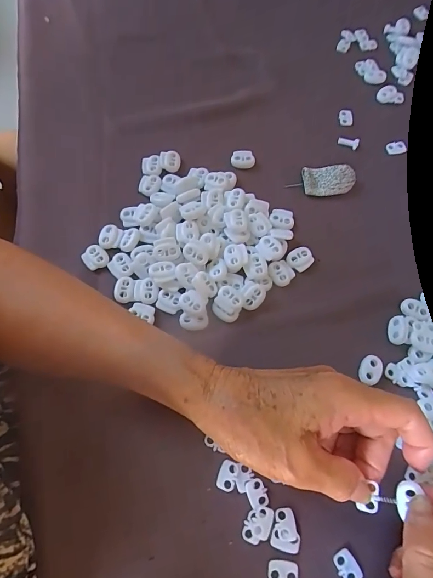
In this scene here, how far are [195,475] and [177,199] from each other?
0.716 feet

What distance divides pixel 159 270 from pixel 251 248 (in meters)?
0.080

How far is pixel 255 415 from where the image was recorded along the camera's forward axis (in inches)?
7.71

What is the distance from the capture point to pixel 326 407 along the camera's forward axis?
194 mm

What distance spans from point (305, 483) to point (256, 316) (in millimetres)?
129

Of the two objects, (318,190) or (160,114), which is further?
(160,114)

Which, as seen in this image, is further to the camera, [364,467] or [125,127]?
[125,127]

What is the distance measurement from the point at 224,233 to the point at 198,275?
0.048 metres

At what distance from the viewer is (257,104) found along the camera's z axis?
37.6cm

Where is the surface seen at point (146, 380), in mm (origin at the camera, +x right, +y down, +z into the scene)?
(-42, 55, 218)

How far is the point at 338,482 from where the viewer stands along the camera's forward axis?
19.3cm

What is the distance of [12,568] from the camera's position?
0.653 feet

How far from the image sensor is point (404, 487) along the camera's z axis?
20.4 cm

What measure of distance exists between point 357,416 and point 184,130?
0.315 metres

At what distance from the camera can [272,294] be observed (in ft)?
0.965

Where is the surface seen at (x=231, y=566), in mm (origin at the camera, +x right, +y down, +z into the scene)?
(9, 176, 229)

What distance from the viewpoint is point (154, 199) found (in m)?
0.321

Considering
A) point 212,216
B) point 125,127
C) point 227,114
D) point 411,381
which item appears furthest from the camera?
point 125,127

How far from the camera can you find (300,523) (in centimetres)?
23.6

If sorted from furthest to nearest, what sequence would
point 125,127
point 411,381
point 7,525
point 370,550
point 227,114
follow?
point 125,127
point 227,114
point 411,381
point 370,550
point 7,525

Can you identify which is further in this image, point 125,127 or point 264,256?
point 125,127

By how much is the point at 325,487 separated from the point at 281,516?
6.4cm

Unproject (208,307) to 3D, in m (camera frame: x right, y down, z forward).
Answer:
(-0.007, 0.015, 0.288)
